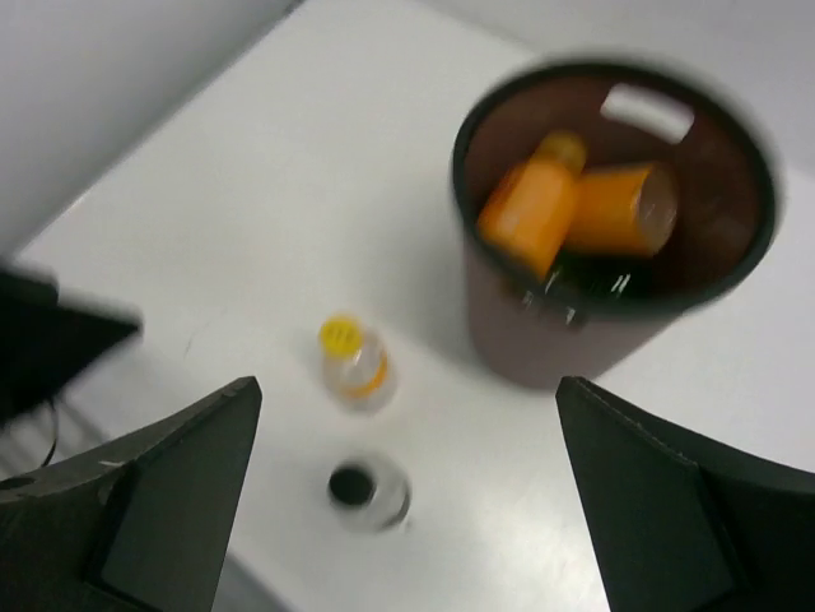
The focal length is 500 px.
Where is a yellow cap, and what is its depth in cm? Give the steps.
Position in the image: (340, 332)
Edges: (320, 336), (362, 336)
Apparent size = 362 - 320 = 42 px
Real size ≈ 3.1 cm
Depth = focal length × real size / apparent size = 500 × 3.1 / 42 = 36.9 cm
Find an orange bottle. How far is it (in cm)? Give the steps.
Position in the image: (525, 219)
Edges: (507, 176), (573, 215)
Apparent size = √((573 - 507)² + (215 - 176)²) = 77 px
Real size ≈ 5.7 cm
Depth = focal length × real size / apparent size = 500 × 5.7 / 77 = 37.0 cm
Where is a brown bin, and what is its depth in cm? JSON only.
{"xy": [539, 332], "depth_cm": 32.9}
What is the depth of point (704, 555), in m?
0.075
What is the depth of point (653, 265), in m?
0.411
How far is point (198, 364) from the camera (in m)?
0.521
